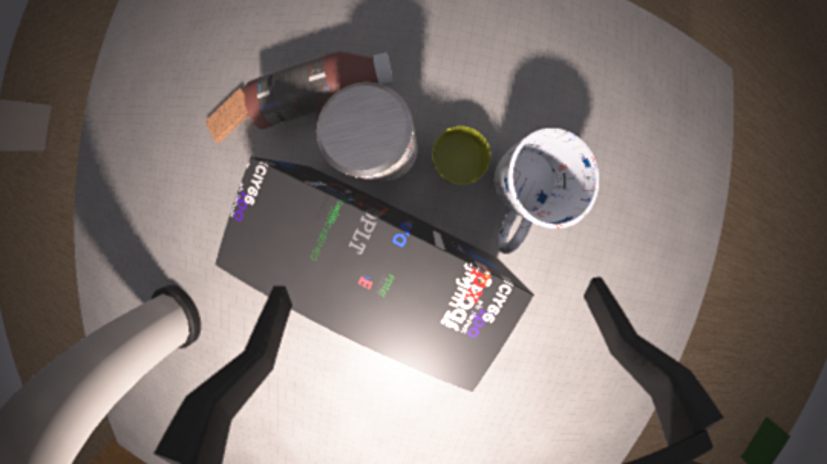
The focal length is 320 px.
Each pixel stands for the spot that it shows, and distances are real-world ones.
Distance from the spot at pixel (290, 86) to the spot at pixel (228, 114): 11 cm
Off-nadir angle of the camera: 8 deg
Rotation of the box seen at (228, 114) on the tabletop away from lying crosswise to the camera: 34 deg
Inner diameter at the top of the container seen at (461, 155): 5 cm
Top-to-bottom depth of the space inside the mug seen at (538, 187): 8 cm
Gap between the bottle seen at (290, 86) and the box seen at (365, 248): 5 cm
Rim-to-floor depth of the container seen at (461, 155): 3 cm
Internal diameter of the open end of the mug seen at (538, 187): 7 cm
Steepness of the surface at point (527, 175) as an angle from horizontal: 0 deg
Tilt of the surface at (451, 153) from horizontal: 0 deg
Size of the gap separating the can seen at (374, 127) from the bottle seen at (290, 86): 2 cm
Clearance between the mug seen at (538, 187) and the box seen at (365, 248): 1 cm
